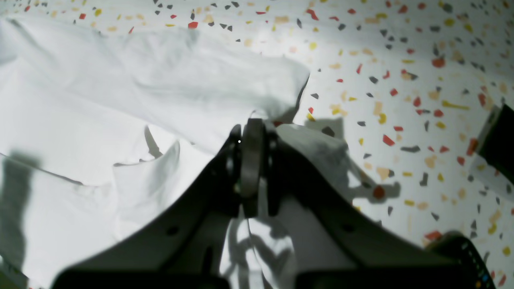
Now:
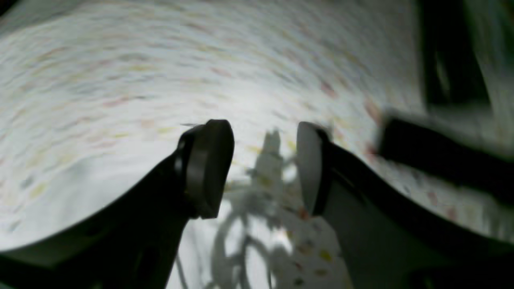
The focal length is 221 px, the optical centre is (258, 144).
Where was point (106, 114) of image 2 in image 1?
[188, 43]
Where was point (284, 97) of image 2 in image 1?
[382, 75]
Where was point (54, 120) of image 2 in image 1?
[135, 36]
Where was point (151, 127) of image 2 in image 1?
[232, 69]
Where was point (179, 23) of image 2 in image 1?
out of view
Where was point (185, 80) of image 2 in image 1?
[278, 29]
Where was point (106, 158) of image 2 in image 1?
[180, 89]
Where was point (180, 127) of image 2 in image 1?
[263, 77]
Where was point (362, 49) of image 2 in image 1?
[482, 45]
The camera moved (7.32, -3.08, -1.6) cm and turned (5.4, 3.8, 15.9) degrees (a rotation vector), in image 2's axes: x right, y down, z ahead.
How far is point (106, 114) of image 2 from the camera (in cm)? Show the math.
Match in image 1: (188, 43)
Lens distortion: small
With the camera's turn undone = (188, 43) rotated by (-5.4, -3.8, -15.9) degrees = (152, 89)
Disparity in x = 152 - 106 = 46 px
Pixels from centre = 152 - 258 = -106 px
Depth = (focal length × move right - pixels from centre × move ahead) / disparity = (221 × 7.32 - (-106) × (-1.6)) / 46 = (1617.72 - 169.6) / 46 = 1448.12 / 46 = 31.5 cm
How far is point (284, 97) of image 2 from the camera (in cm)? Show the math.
Match in image 1: (382, 75)
Lens distortion: small
With the camera's turn undone = (382, 75) rotated by (-5.4, -3.8, -15.9) degrees = (341, 72)
Disparity in x = 341 - 284 = 57 px
Pixels from centre = 341 - 258 = 83 px
Depth = (focal length × move right - pixels from centre × move ahead) / disparity = (221 × 7.32 - 83 × (-1.6)) / 57 = (1617.72 - (-132.8)) / 57 = 1750.52 / 57 = 30.7 cm
